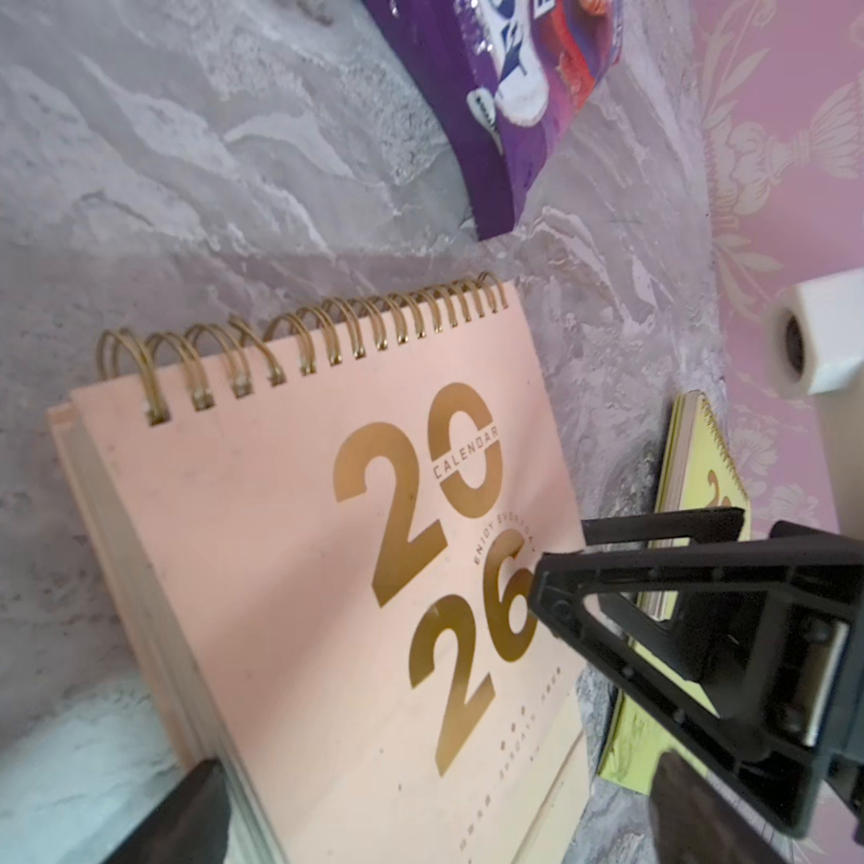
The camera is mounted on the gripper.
Left or right: where is the purple snack packet located at (506, 62) relative to the jaws?
Answer:
right
In the camera's picture, would you move the gripper up or down to point at the purple snack packet located at (506, 62)?
Answer:
up
Can you tell how far the purple snack packet located at (506, 62) is from the camera, in m? Just the number.
Answer:
0.170
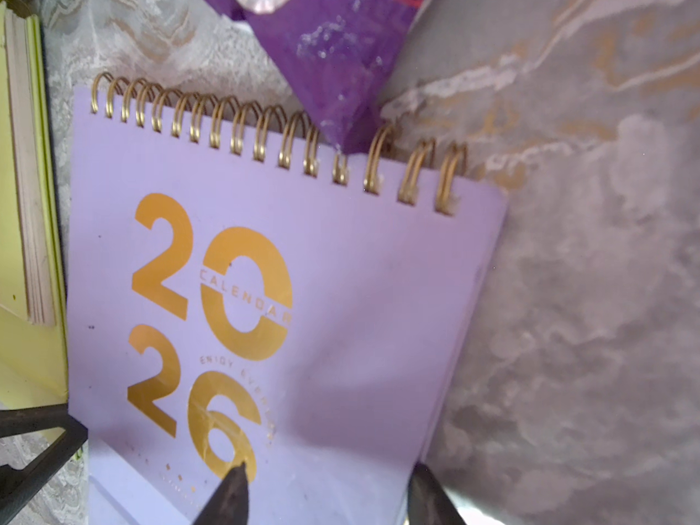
Left or right: where is the gold spiral located at (198, 108) relative to the jaws?
Answer:
left
In the camera's picture, would you move the gripper up or down to point at the purple snack packet located at (331, 36)?
Answer:
up
Can you tell how far the purple snack packet located at (331, 36) is from the camera, in m? Just the number.
Answer:
0.073
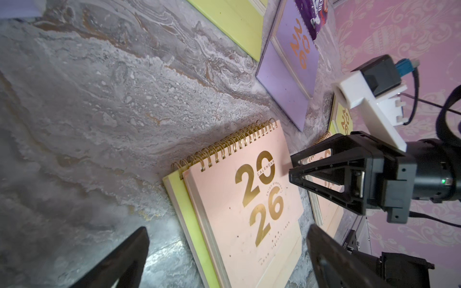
Left or right: where is the purple snack packet located at (312, 9) relative to the jaws?
Answer:
right
In the camera's picture, would you move the gripper up or down to point at the purple snack packet located at (312, 9)?
Answer:
up
Can you tell how far the purple snack packet located at (312, 9) is from the camera, in m? Just the number.
Answer:
0.347
